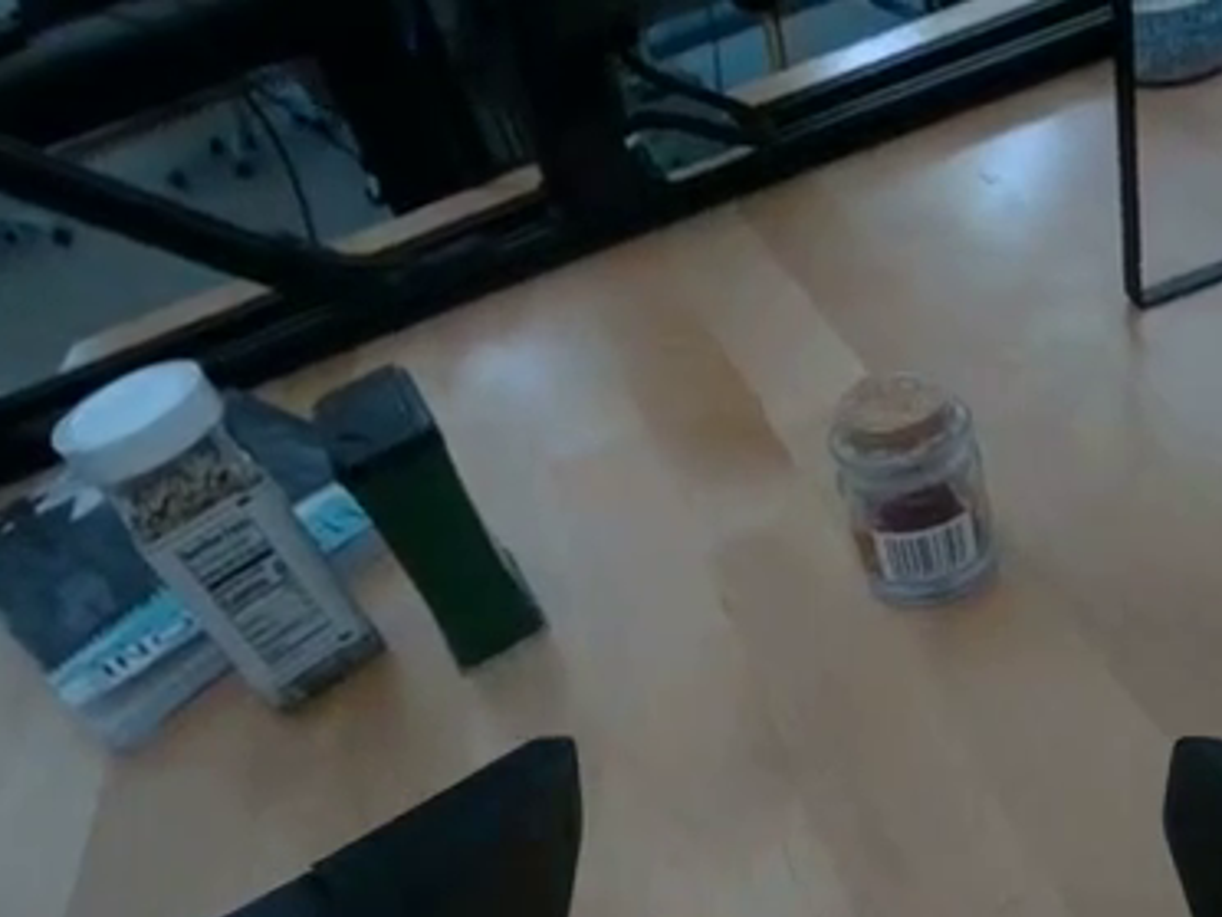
Compute the depth of the white-lidded jar seen at (205, 524) in camera coordinates. Report lengths in inches. Leave out the unit.

12.3

How wide is the white-lidded jar seen at (205, 524) from the gripper's point of view (inches)? Leave out the unit.

1.7

What's the camera's distance to the dark green tin seen at (441, 504) (inches)? Leave out the unit.

12.2

Longest side of the white-lidded jar seen at (205, 524) — how long (inches)? Leave out the unit.

4.3

